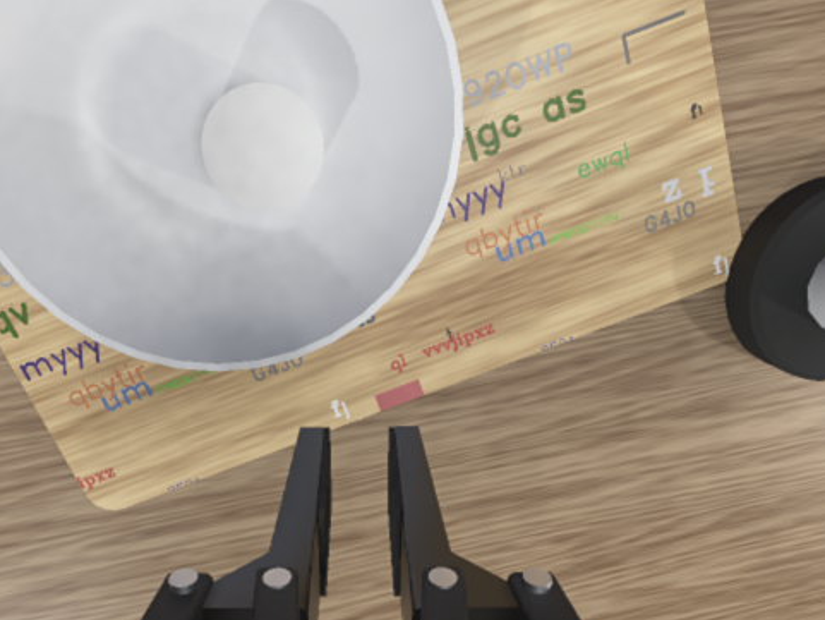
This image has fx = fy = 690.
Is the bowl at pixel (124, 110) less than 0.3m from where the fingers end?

yes

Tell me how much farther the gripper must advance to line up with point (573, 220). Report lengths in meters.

around 0.152m

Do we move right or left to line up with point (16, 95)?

left

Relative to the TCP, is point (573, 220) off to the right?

yes

